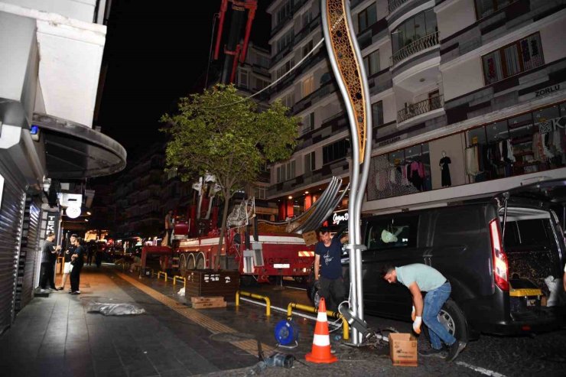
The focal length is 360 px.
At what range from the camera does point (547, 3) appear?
1432 centimetres

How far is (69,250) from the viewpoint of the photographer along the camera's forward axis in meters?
16.0

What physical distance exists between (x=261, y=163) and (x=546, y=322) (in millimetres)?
10618

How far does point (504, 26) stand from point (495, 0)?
5.63 ft

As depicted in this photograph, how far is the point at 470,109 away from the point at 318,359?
1580 cm

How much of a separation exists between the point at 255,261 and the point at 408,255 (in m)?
7.20

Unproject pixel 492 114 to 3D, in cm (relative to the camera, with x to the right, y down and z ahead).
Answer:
(919, -326, 1576)

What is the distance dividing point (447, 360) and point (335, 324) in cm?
225

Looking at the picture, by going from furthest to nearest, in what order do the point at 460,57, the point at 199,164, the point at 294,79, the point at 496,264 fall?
the point at 294,79, the point at 460,57, the point at 199,164, the point at 496,264

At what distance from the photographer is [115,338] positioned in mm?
5844

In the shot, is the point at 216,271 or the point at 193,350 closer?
the point at 193,350

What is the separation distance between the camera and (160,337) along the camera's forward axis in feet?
19.5

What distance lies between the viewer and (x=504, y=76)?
1577 cm

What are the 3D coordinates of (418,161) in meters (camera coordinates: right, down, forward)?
(7.05, -1.39, 18.61)

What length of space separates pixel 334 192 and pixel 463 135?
26.1 feet

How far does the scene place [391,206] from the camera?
19984 mm

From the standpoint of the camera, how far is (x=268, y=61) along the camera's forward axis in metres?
38.7

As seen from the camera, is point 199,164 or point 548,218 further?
point 199,164

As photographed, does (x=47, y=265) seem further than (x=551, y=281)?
Yes

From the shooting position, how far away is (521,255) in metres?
5.97

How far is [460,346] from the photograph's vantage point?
15.5ft

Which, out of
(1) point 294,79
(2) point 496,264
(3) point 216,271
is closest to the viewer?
(2) point 496,264

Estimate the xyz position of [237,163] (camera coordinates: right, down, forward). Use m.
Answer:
(-1.69, -0.94, 13.30)
